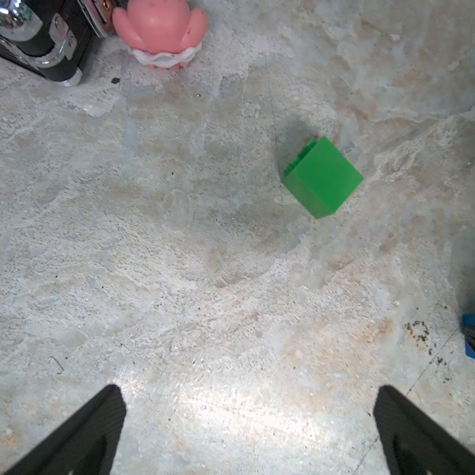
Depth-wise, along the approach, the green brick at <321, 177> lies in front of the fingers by 11.2 cm.
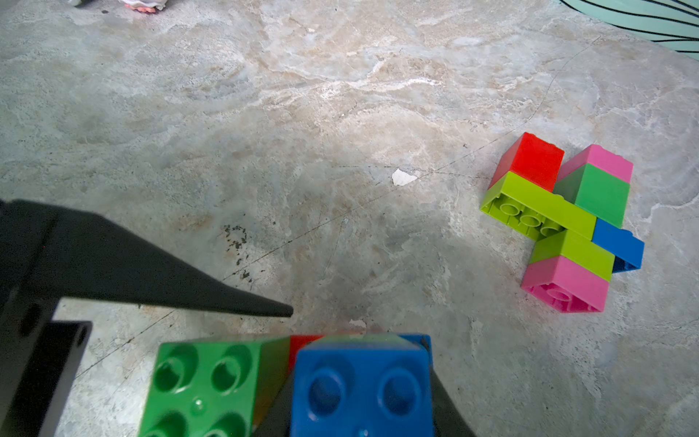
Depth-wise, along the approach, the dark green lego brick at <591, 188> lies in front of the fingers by 11.3 cm.
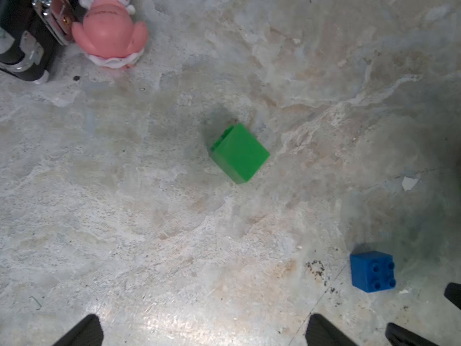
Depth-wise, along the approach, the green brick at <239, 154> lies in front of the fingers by 11.9 cm.
